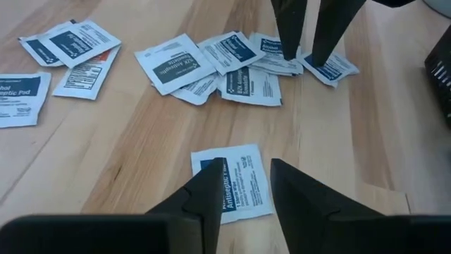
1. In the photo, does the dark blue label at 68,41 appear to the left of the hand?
Yes
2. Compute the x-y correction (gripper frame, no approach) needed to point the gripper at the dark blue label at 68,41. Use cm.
Left: 15.0 cm, then up: 5.6 cm
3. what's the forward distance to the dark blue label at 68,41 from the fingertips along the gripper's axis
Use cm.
~11.8 cm
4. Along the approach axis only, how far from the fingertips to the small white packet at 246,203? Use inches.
~1.1 in
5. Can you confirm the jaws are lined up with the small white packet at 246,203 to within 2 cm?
No
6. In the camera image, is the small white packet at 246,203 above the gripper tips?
No
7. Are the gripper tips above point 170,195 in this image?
Yes
